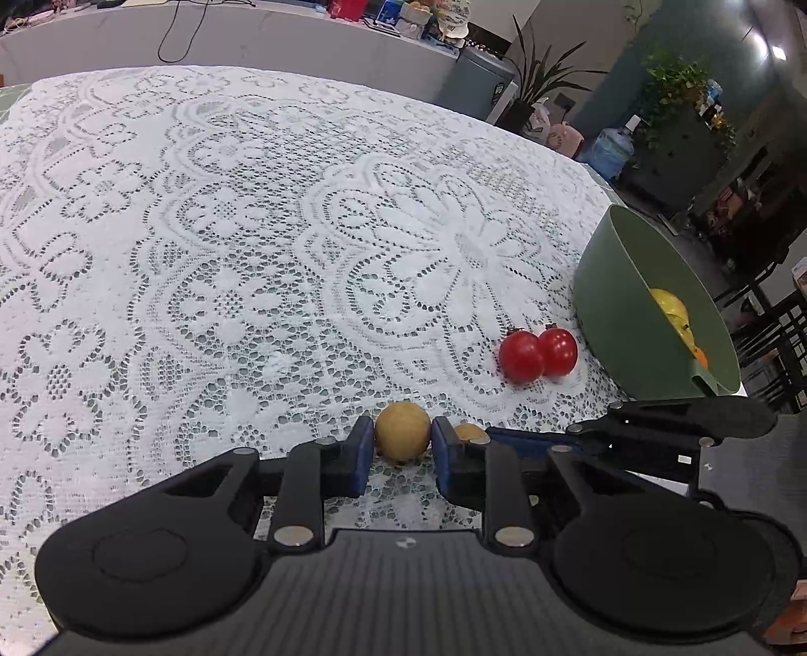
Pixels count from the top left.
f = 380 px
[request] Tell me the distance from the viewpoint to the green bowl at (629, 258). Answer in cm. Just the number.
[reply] 22.1
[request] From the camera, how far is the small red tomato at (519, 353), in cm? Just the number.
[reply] 21.2
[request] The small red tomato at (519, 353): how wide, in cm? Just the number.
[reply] 2.7
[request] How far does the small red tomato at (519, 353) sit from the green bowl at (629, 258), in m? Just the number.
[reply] 0.107
